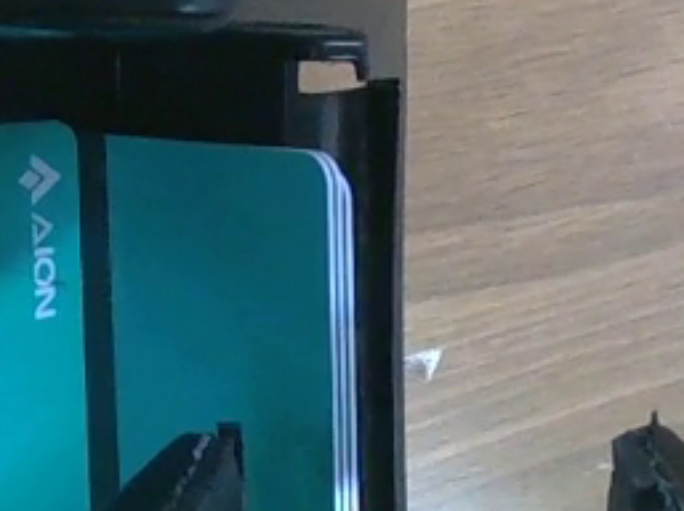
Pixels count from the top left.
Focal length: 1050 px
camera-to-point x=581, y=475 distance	0.18 metres
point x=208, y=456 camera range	0.09 metres
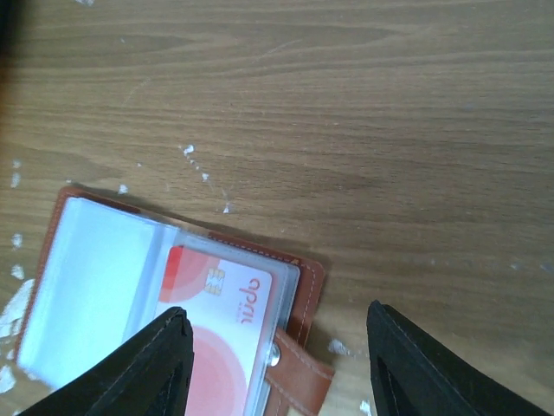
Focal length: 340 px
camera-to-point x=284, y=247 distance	0.16 metres
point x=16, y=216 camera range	0.21 metres
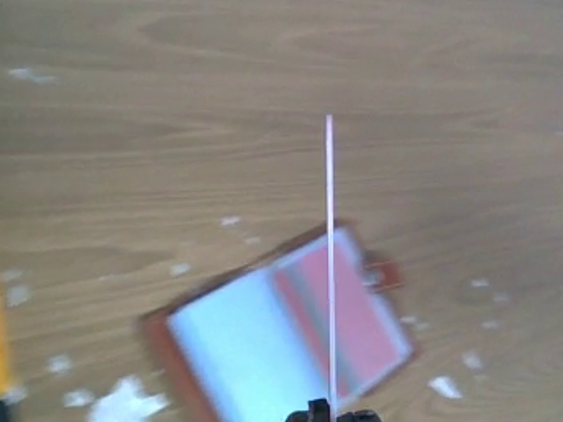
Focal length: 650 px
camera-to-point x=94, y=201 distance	0.36 metres
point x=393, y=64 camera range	0.52 metres
